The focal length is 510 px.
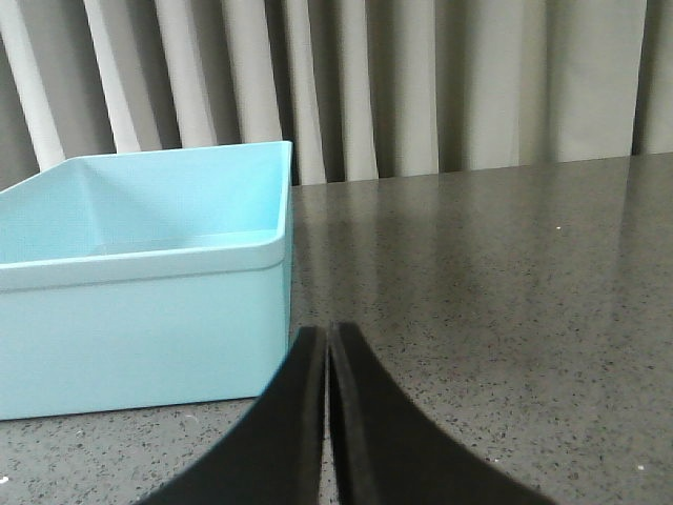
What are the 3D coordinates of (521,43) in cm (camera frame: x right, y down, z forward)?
(25.7, -26.0, 72.7)

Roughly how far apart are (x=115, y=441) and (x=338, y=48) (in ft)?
1.936

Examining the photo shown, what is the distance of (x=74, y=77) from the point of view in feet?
2.378

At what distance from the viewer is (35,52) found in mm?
683

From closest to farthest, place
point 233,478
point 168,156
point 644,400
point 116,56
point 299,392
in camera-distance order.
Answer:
point 233,478 → point 299,392 → point 644,400 → point 168,156 → point 116,56

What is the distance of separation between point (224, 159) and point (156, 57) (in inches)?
10.64

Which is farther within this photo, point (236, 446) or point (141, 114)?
point (141, 114)

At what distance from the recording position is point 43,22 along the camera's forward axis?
0.683 m

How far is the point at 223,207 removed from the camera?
58.3cm

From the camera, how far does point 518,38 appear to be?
0.724 metres

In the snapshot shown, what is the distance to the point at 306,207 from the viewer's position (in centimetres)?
67.5

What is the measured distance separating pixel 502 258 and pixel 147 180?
1.249 feet

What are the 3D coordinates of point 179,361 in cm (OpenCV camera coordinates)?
(-8.9, 7.5, 29.3)

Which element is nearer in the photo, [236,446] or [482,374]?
[236,446]

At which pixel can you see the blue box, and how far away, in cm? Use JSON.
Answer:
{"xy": [147, 316], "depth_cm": 28.0}

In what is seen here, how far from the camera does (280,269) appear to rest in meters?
0.282

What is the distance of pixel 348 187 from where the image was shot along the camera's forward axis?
2.445 ft

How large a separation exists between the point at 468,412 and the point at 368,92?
0.543 metres
